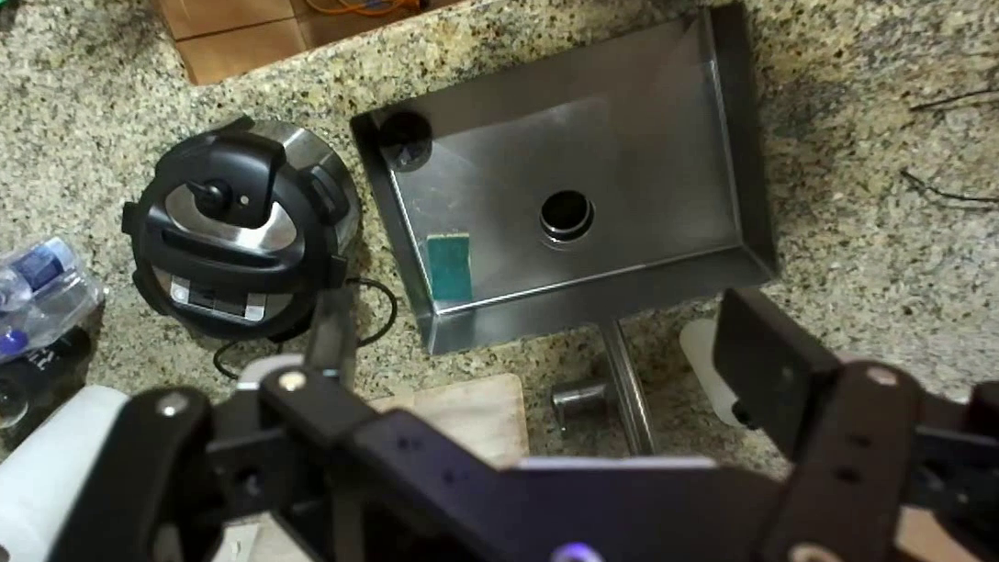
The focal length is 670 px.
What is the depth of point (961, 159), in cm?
86.5
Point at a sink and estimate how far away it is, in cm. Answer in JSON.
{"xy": [649, 150], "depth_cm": 105.3}
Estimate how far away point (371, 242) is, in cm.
98.2
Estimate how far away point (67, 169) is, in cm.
97.2
